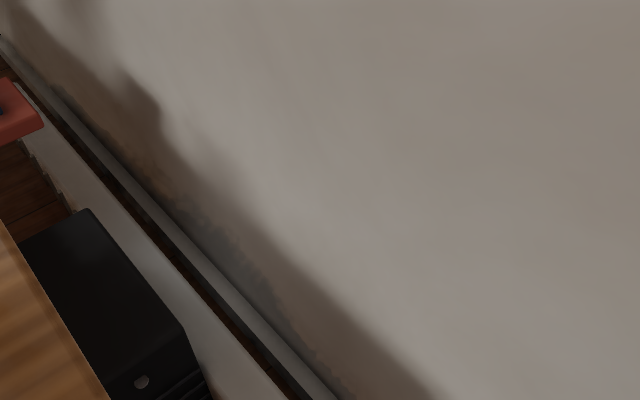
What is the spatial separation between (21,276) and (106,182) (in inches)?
50.80

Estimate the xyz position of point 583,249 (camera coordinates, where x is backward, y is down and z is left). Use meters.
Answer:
(-0.503, 0.045, -0.240)

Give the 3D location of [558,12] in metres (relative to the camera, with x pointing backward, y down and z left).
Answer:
(-0.407, -0.139, -0.176)

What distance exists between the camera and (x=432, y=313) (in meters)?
0.78

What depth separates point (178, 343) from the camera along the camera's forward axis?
3.679ft

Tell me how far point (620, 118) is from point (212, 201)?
1.05 m

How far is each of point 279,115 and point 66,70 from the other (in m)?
1.39

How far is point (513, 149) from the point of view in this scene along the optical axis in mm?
508

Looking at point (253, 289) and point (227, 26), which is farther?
point (253, 289)

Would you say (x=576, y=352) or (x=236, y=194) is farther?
(x=236, y=194)

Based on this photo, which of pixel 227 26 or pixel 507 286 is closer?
pixel 507 286

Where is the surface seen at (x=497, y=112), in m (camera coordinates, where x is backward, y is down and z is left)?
(-0.500, -0.079, -0.161)

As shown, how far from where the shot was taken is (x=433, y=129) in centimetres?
58.0

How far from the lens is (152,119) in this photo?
138.4cm

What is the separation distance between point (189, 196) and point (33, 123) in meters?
0.49

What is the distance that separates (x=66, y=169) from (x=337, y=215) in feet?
4.09

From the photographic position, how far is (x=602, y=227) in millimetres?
474

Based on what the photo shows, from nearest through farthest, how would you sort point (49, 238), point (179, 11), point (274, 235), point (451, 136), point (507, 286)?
point (451, 136), point (507, 286), point (179, 11), point (274, 235), point (49, 238)

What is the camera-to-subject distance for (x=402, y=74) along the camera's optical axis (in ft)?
1.89

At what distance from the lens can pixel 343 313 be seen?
1038 mm

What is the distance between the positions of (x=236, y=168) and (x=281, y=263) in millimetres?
227

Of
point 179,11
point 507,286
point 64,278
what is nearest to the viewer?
point 507,286

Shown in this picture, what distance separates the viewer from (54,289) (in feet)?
3.90
